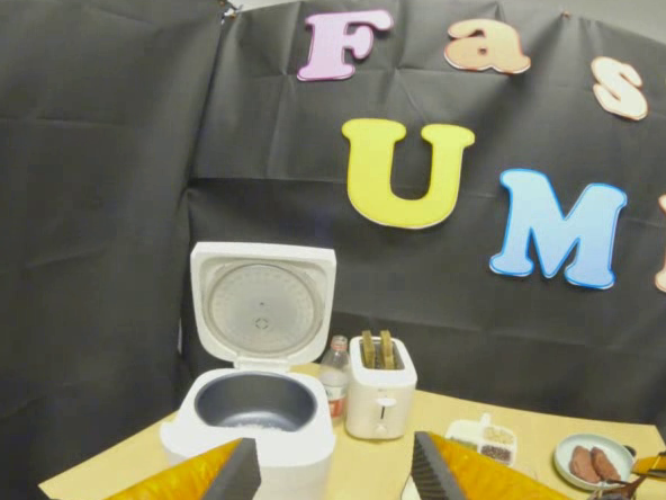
Q1. depth from camera for the white toaster at pixel (380, 396)
No need to be exact.
A1. Roughly 67 centimeters

Q2. Quick one: depth of the rice cooker at pixel (257, 417)? No need to be exact.
A2. Roughly 63 centimeters

Q3. What's the as-the-crow-flies distance from the white toaster at pixel (380, 396) to the rice cooker at pixel (257, 417)? No need to be exact.
A3. Roughly 26 centimeters

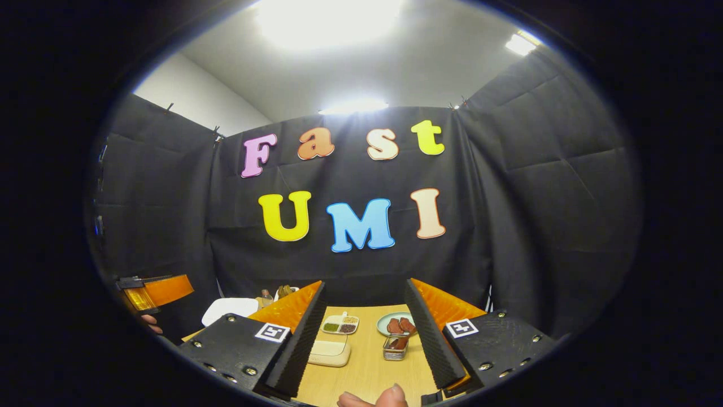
Q4. depth from camera for the round plate at pixel (387, 318)
No need to be exact.
A4. Roughly 67 centimeters

Q5. Quick one: depth of pixel (384, 83)? No need to be exact.
A5. Roughly 208 centimeters

Q6. What's the as-the-crow-flies distance from pixel (452, 129) to pixel (384, 83)? No need to be exact.
A6. Roughly 181 centimeters

